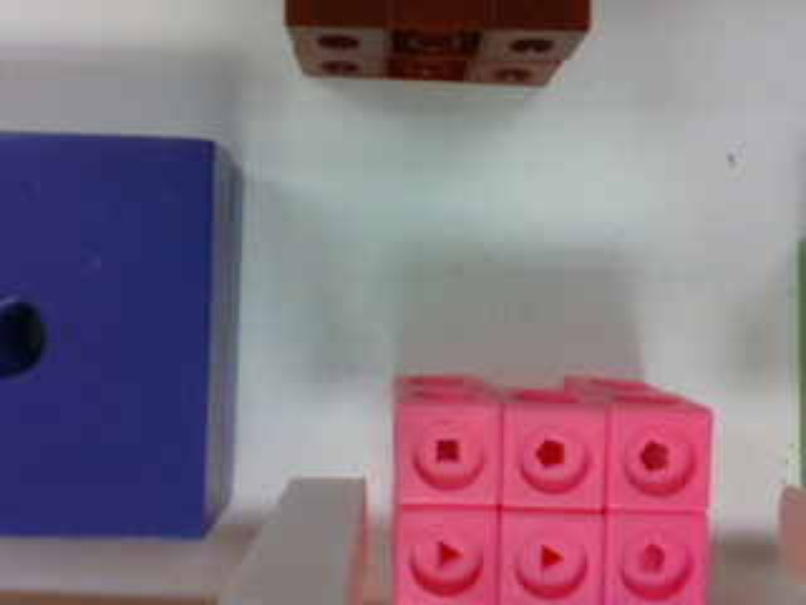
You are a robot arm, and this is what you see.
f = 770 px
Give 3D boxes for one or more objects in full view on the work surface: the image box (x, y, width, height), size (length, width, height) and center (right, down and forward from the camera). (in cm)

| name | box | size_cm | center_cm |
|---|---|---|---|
| pink cube block | [393, 378, 108, 129] | [2.0, 1.9, 3.9] | [0.8, 2.7, 16.3] |

